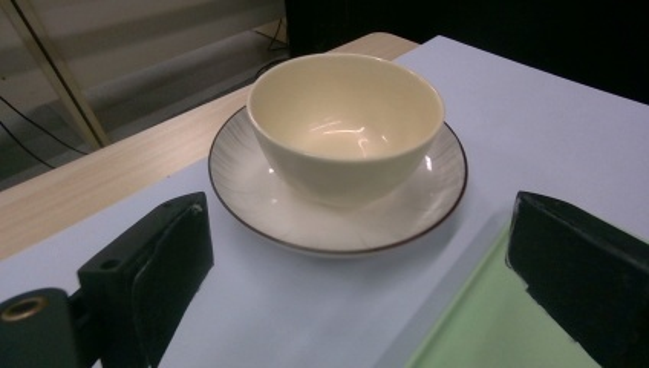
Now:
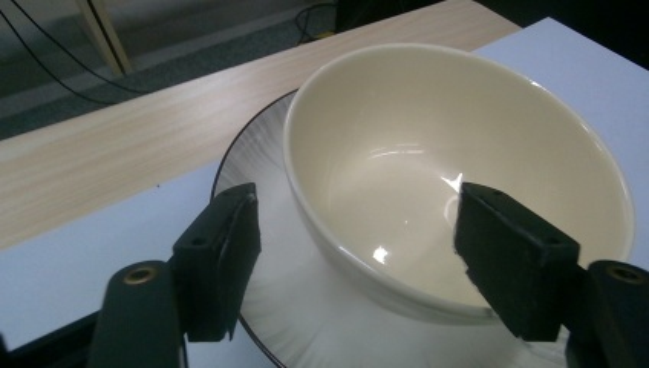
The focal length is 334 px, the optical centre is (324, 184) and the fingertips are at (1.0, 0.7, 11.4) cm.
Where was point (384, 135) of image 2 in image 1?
[316, 115]
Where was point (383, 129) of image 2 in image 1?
[315, 113]
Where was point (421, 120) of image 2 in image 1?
[339, 103]
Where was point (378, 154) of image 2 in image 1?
[314, 128]
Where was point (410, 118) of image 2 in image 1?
[332, 103]
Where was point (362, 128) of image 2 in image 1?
[300, 113]
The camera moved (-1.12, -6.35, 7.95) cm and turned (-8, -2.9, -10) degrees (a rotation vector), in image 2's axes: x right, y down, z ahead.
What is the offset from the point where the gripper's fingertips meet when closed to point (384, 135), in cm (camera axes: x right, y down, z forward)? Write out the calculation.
Same point in image 1: (316, 115)
Lens distortion: small
Corrected for the turn = (316, 115) rotated by (8, 2.9, 10) degrees = (350, 66)
Parallax in y = 66 - 135 = -69 px
Pixels from centre = 66 - 184 = -118 px
Depth = (focal length · move down - pixels from centre · move ahead) / parallax = (334 · (-6.35) - (-118) · 7.95) / (-69) = (-2120.9 - (-938.1)) / (-69) = -1182.8 / (-69) = 17.1 cm
Right of the camera = (x - centre x) · depth / focal length = (384 - 324) · 17.1 / 334 = 3.1 cm
Down from the camera = (y - centre y) · depth / focal length = (135 - 184) · 17.1 / 334 = -2.5 cm
Offset = (right, down, depth) - fingertips = (3.1, -2.5, 17.1) - (1.0, 0.7, 11.4) = (2.1, -3.2, 5.7) cm
Between the fingers? no
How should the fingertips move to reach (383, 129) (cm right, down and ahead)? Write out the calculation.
Same point in image 1: (315, 113)
Lens distortion: small
Corrected for the turn = (315, 113) rotated by (8, 2.9, 10) degrees = (349, 64)
Parallax in y = 64 - 129 = -65 px
Pixels from centre = 64 - 184 = -120 px
Depth = (focal length · move down - pixels from centre · move ahead) / parallax = (334 · (-6.35) - (-120) · 7.95) / (-65) = (-2120.9 - (-954)) / (-65) = -1166.9 / (-65) = 18.0 cm
Right of the camera = (x - centre x) · depth / focal length = (383 - 324) · 18.0 / 334 = 3.2 cm
Down from the camera = (y - centre y) · depth / focal length = (129 - 184) · 18.0 / 334 = -3.0 cm
Offset = (right, down, depth) - fingertips = (3.2, -3.0, 18.0) - (1.0, 0.7, 11.4) = (2.2, -3.7, 6.6) cm
Between the fingers? no
